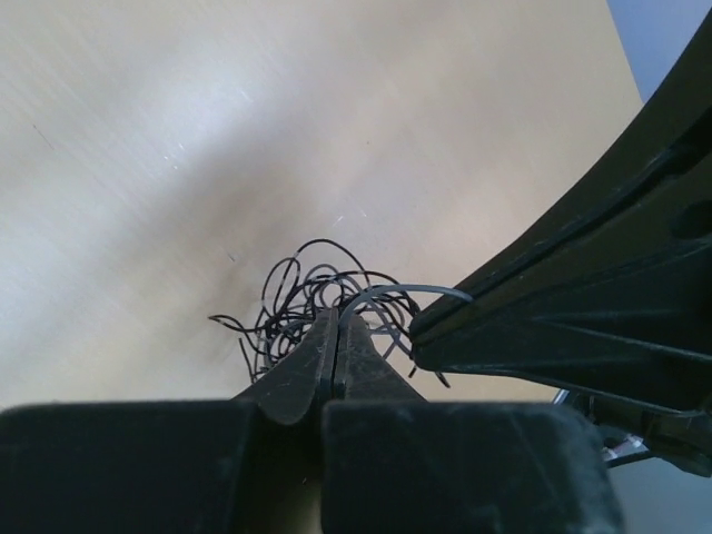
what is distance of the surface at column 641, row 277 to the camera
Round it.
Around 10 centimetres
what is distance of the surface at column 178, row 62 to the camera
Round it.
Around 25 centimetres
what is distance of the surface at column 604, row 26 to the camera
Round it.
Around 45 centimetres
what is distance of the surface at column 359, row 201 to the camera
Round it.
Around 31 centimetres
